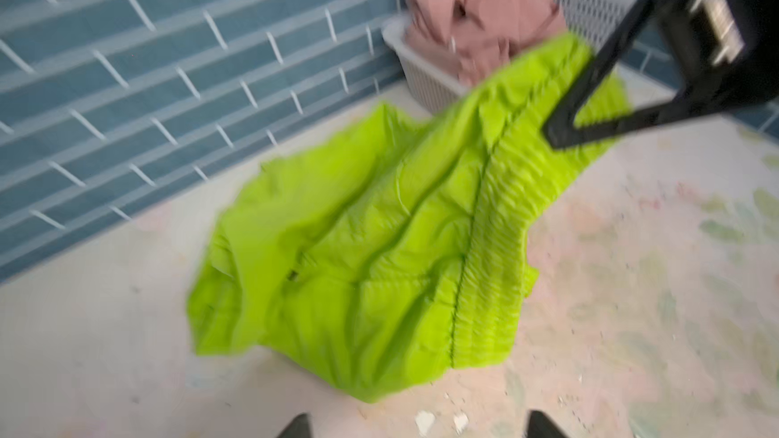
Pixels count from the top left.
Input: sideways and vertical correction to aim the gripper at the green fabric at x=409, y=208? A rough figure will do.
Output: 0cm left; 1cm up
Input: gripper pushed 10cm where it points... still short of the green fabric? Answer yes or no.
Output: Yes
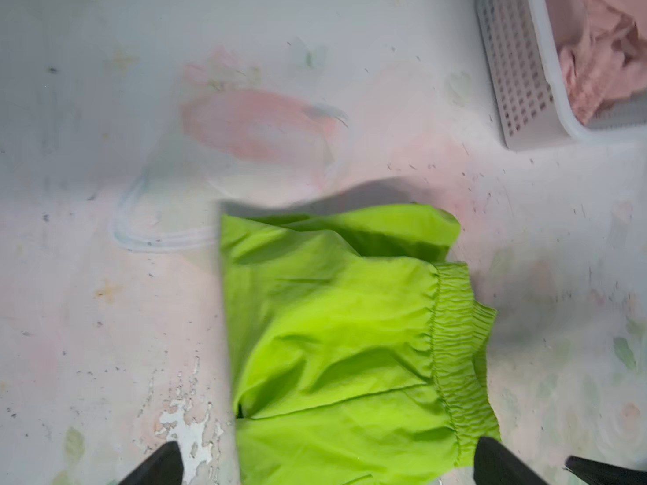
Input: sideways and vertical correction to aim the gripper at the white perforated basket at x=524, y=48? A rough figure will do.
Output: 22cm right; 15cm up
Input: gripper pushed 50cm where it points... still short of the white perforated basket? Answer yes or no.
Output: No
